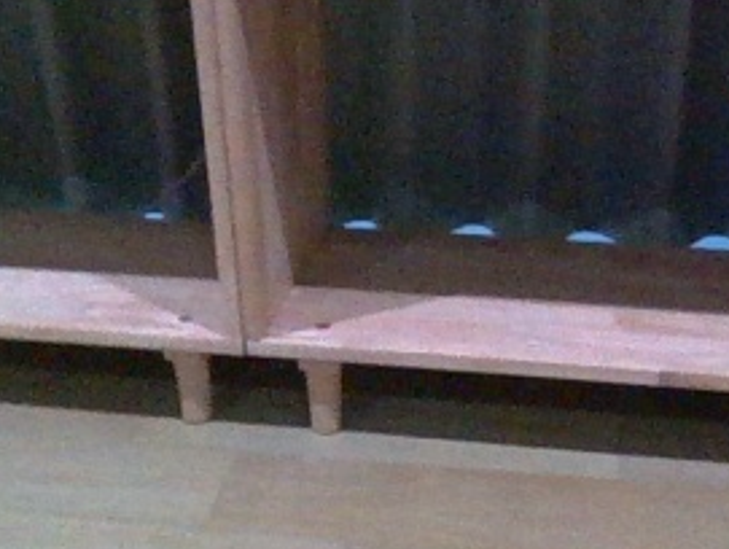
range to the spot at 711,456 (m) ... 1.015
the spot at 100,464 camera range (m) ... 1.029
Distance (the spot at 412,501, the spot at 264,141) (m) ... 0.364
